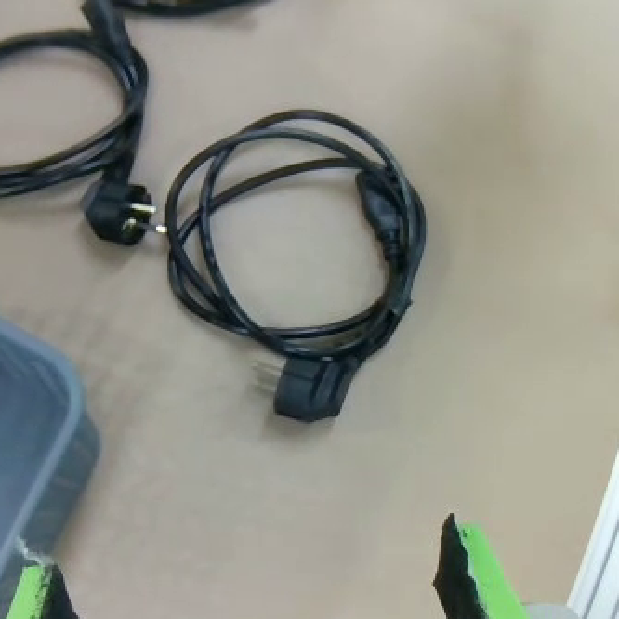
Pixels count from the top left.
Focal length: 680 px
Query: More than 1.7 cm wide: is that true of the plug @ (119,210)? Format: JSON
Result: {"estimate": true}
